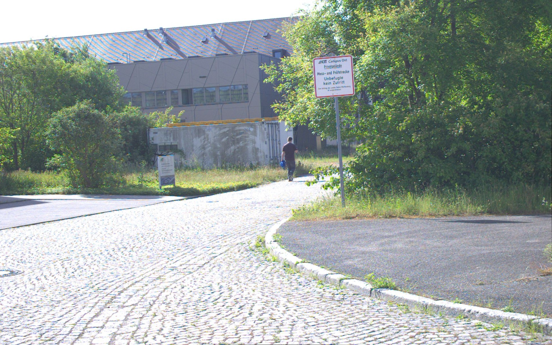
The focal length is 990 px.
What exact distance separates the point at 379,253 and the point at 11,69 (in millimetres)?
39899

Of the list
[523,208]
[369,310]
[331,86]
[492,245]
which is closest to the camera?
[369,310]

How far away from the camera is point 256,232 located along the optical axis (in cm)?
1703

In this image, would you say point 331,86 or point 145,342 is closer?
point 145,342

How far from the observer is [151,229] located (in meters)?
18.3

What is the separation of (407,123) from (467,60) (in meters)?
1.67

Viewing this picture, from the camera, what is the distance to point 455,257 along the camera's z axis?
37.4 feet

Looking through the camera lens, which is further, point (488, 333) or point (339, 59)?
point (339, 59)

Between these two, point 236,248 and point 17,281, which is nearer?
point 17,281

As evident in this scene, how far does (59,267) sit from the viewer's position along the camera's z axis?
13.2 m

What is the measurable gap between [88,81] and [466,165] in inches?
1371

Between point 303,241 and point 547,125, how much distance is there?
20.5 ft

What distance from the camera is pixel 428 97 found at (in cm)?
2122

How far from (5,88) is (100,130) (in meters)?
17.2

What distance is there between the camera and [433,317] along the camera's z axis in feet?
27.3

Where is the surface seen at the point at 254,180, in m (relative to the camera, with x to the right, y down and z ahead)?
(-0.73, 0.45, 37.13)

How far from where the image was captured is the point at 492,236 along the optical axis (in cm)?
1346

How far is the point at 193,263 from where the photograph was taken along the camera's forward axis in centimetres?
1311

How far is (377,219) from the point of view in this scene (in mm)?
17313

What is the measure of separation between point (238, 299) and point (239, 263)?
10.2ft

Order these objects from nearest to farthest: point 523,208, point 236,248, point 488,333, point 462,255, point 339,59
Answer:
1. point 488,333
2. point 462,255
3. point 236,248
4. point 523,208
5. point 339,59

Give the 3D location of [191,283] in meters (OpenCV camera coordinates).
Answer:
(-0.94, 1.28, 11.11)

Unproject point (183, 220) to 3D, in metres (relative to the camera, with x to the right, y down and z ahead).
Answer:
(-1.89, 1.06, 20.50)
